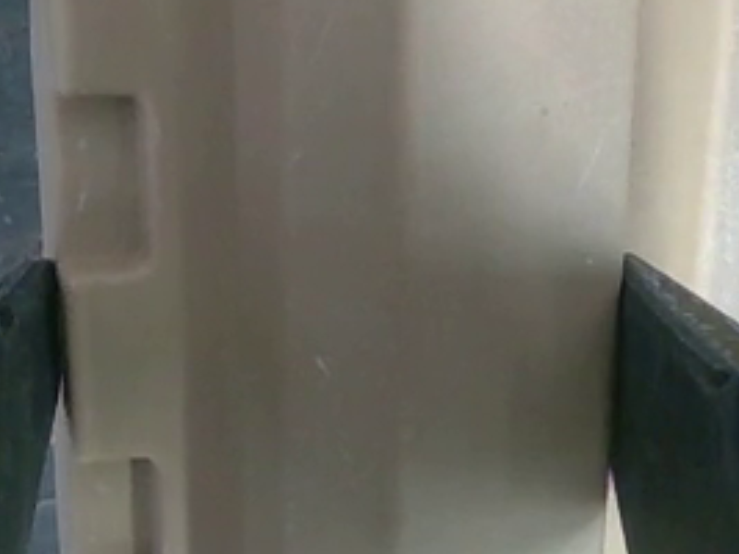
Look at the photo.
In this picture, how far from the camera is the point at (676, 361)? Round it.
It's about 0.11 metres away.
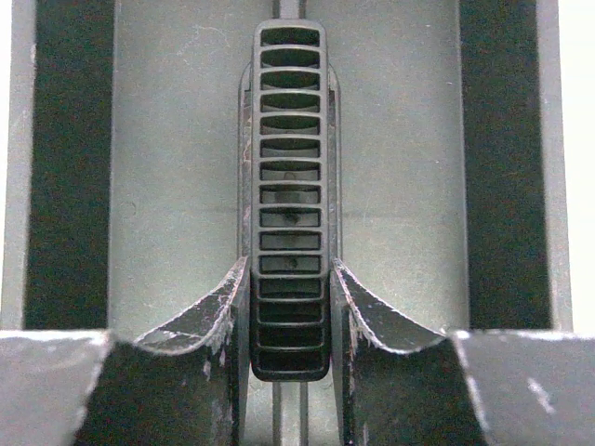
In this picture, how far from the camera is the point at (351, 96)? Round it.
It's about 0.19 metres away.
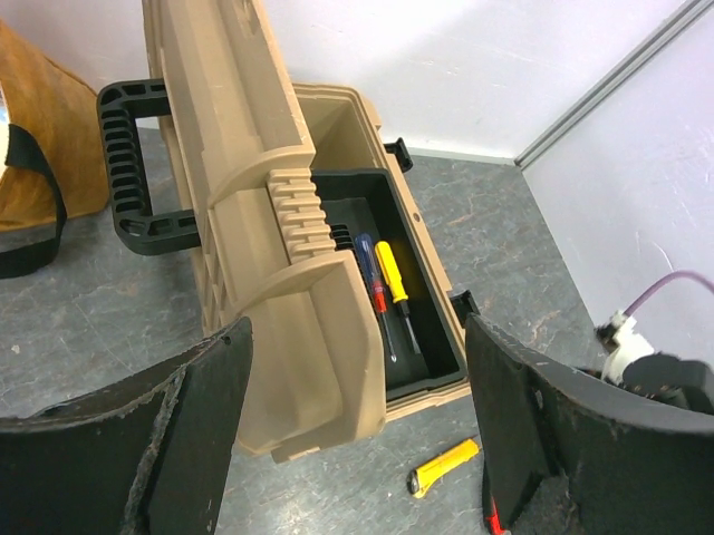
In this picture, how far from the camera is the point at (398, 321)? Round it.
It's about 0.53 metres away.
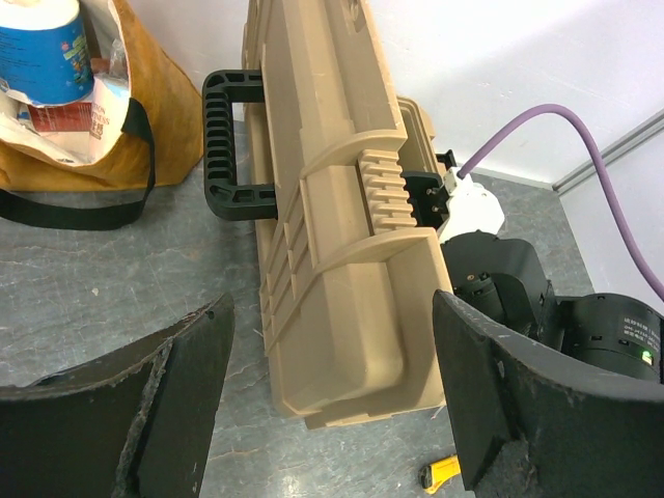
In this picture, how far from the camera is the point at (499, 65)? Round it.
It's about 0.69 metres away.
